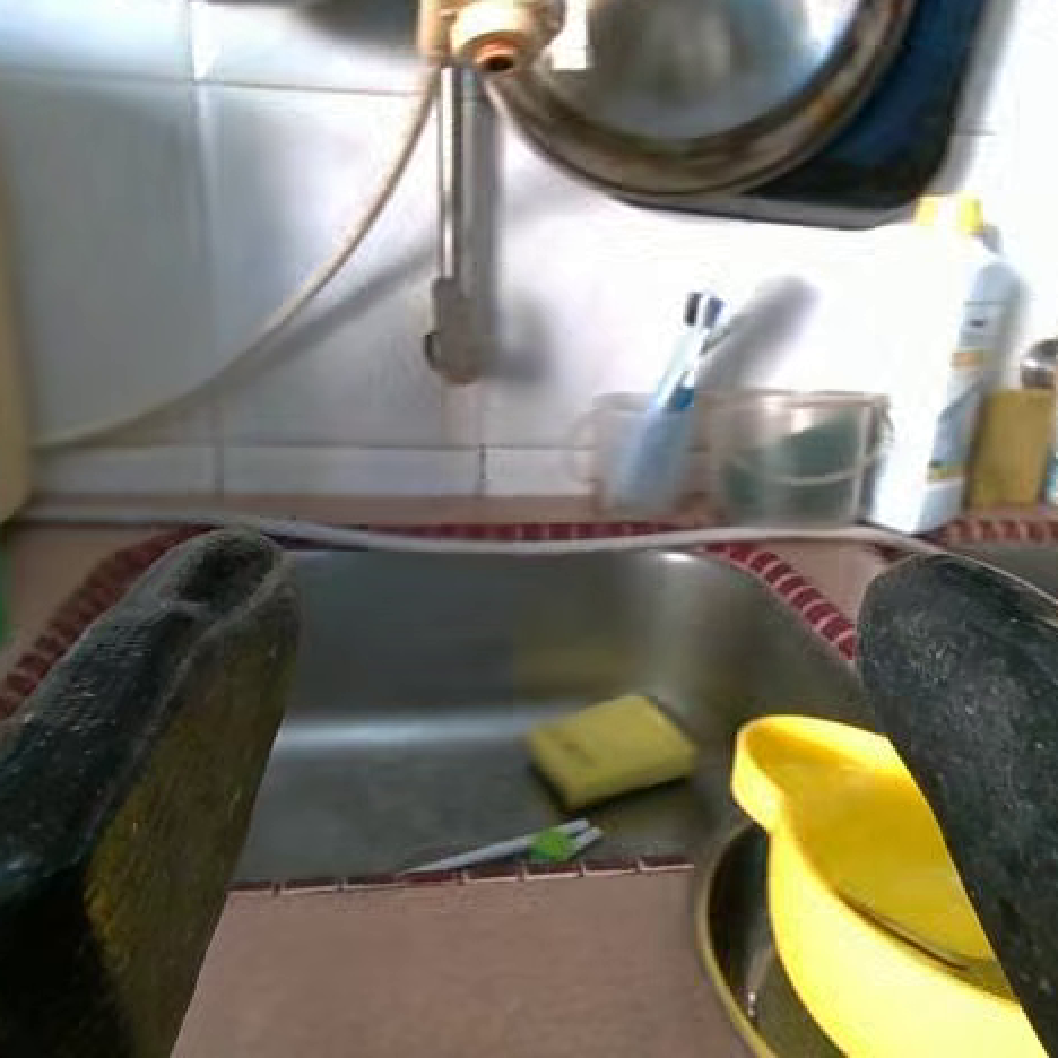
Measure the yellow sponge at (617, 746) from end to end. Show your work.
True size ≈ 10.0 cm
Edges: (540, 770), (679, 728)
Size in pixels = √((679 − 540)² + (770 − 728)²) = 145 px
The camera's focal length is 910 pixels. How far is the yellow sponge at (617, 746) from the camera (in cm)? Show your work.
Distance from the camera = focal length × true size / size in pixels = 910 × 10.0 / 145 = 62.8 cm
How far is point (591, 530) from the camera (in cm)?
63.0
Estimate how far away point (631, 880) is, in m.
0.300
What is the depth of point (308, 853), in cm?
53.6
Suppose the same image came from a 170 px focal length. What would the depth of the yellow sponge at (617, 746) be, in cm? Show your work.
Distance from the camera = focal length × true size / size in pixels = 170 × 10.0 / 145 = 11.7 cm
